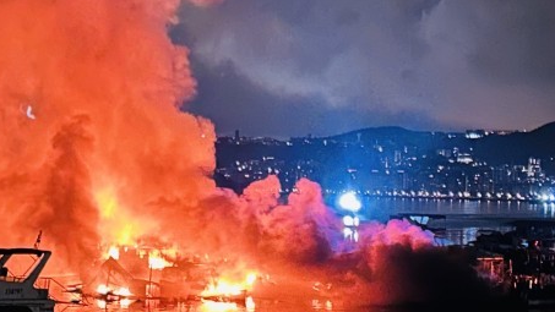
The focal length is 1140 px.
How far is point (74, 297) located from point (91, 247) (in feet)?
14.1

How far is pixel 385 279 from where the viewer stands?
80100 mm

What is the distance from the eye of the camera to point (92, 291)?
7480cm

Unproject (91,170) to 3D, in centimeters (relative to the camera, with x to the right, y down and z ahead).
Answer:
(-1268, 101, 7690)

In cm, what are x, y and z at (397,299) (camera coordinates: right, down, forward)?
(824, 989, 7915)

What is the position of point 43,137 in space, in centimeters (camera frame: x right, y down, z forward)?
(-1582, -123, 7613)

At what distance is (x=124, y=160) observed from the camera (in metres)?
78.5

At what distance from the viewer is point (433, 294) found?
263 ft

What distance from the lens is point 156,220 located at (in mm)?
79428

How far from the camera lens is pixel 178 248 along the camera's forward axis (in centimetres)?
7965

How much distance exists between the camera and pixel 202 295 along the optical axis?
76962mm

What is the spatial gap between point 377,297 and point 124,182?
19.2m

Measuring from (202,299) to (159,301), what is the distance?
10.7 ft

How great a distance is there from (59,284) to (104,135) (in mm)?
12620

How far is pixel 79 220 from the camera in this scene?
7567cm

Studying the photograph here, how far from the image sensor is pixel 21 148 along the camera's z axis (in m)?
76.0

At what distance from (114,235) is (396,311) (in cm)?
2000

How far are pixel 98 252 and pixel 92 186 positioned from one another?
14.9 ft
